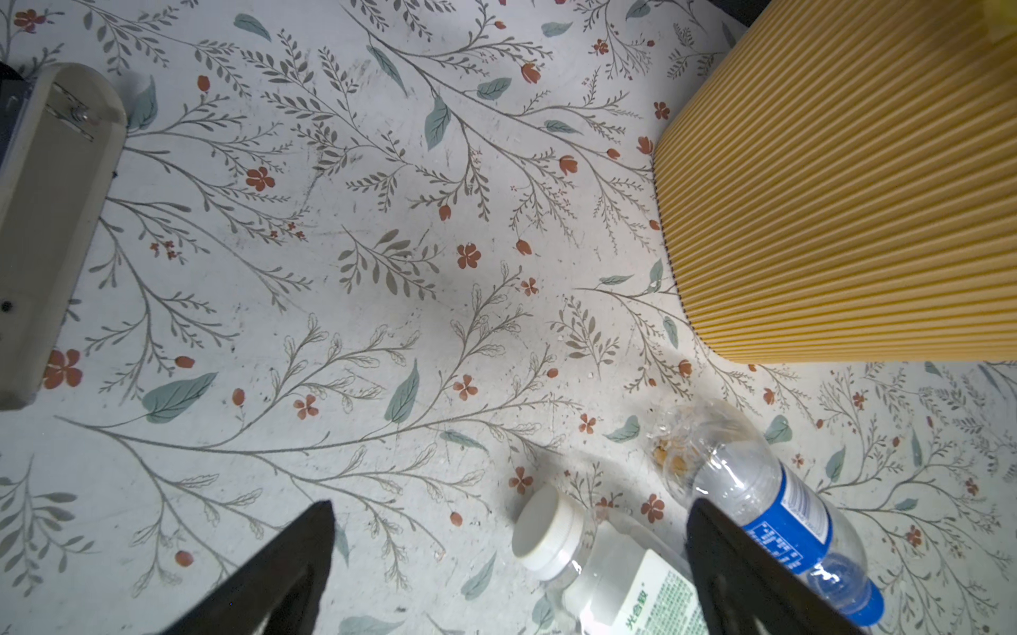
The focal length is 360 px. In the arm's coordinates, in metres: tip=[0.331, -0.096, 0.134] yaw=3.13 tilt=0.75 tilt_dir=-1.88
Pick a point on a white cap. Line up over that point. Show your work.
White cap: pixel (549, 525)
Where the gripper would land: (451, 463)
Error right in the image ≈ 0.045 m
Error up in the image ≈ -0.024 m
Image right, in the arm's axes = (cos(yaw), sin(yaw)) = (cos(3.13), sin(3.13)) = (-1.000, 0.012)
Image up, in the arm's axes = (-sin(yaw), cos(yaw)) = (-0.012, -1.000)
Move = error right · image right + error up · image up = 0.045 · (-1.000, 0.012) + (-0.024) · (-0.012, -1.000) = (-0.045, 0.025) m
Goal = tip + move = (0.331, -0.096) + (-0.045, 0.025) = (0.286, -0.071) m
Length of the move = √((-0.045)² + 0.025²) = 0.051 m
Lined up to begin with (within 0.02 m)? 0.051 ≥ 0.02, so no
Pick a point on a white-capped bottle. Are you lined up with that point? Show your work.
White-capped bottle: pixel (619, 587)
Where the gripper would land: (451, 463)
Error right in the image ≈ 0.081 m
Error up in the image ≈ -0.052 m
Image right, in the arm's axes = (cos(yaw), sin(yaw)) = (cos(3.13), sin(3.13)) = (-1.000, 0.012)
Image up, in the arm's axes = (-sin(yaw), cos(yaw)) = (-0.012, -1.000)
Move = error right · image right + error up · image up = 0.081 · (-1.000, 0.012) + (-0.052) · (-0.012, -1.000) = (-0.080, 0.053) m
Goal = tip + move = (0.331, -0.096) + (-0.080, 0.053) = (0.251, -0.043) m
Length of the move = √((-0.080)² + 0.053²) = 0.096 m
Lined up (within 0.02 m)? 0.096 ≥ 0.02, so no
